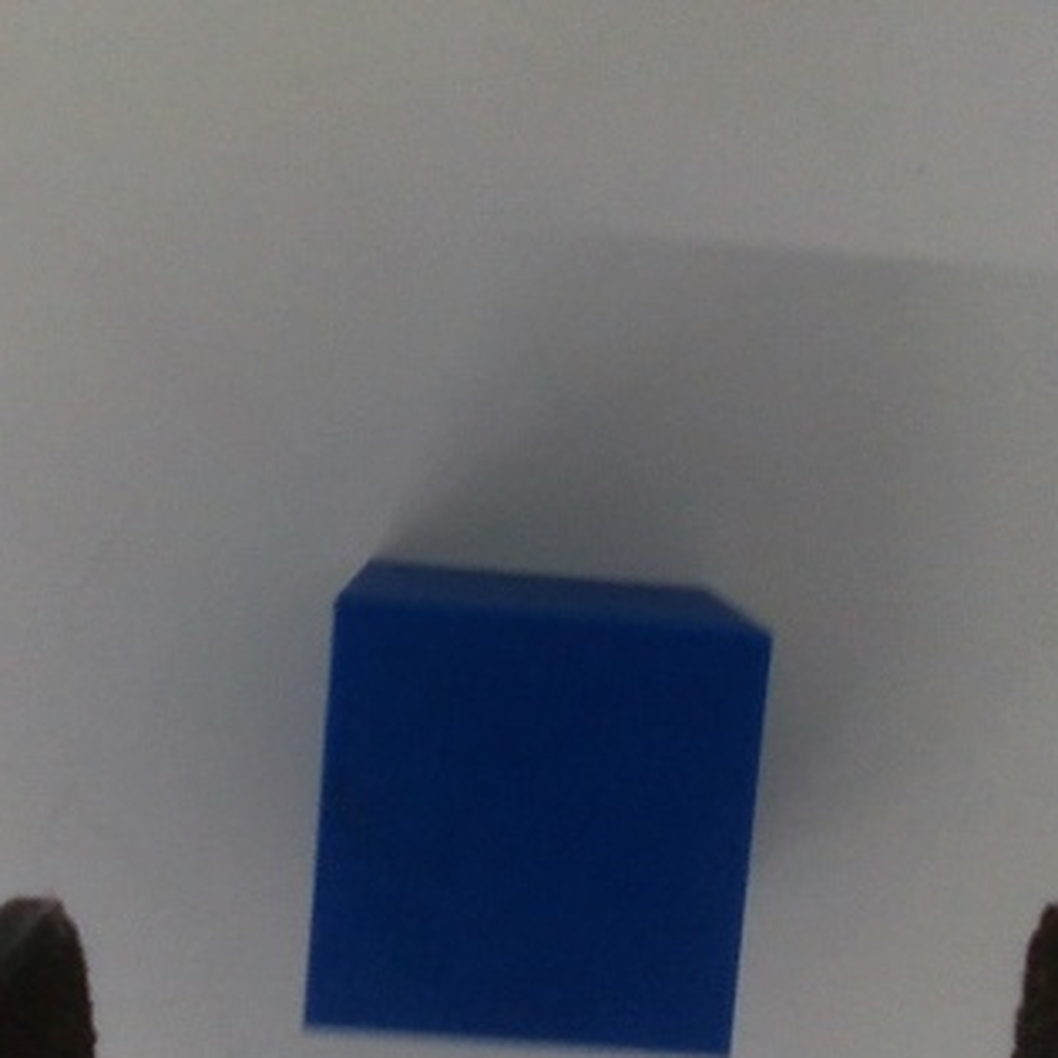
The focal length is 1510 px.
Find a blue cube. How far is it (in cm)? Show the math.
Position in the image: (542, 807)
Edge pixels: (322, 791), (753, 827)
Apparent span = √((753 − 322)² + (827 − 791)²) = 433 px
Actual span ≈ 4.8 cm
Depth = focal length × actual span / apparent span = 1510 × 4.8 / 433 = 16.7 cm
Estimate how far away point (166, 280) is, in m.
0.21
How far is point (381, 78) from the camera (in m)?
0.21
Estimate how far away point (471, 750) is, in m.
0.17
